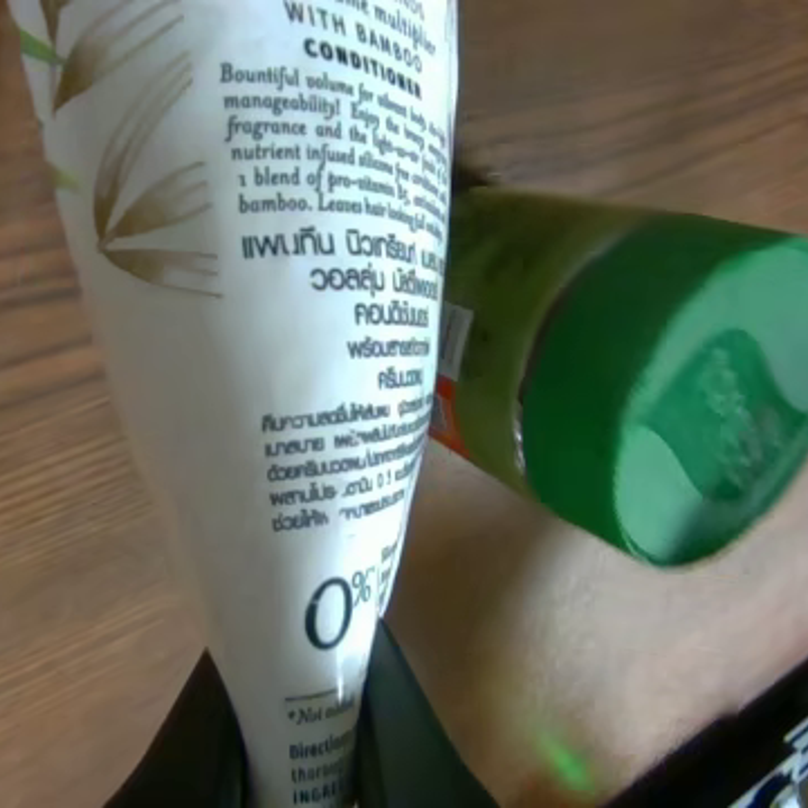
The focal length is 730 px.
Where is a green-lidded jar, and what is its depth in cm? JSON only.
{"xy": [645, 324], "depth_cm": 12.7}
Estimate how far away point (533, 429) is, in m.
0.14
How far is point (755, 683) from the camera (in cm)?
39.9
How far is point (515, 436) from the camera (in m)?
0.15
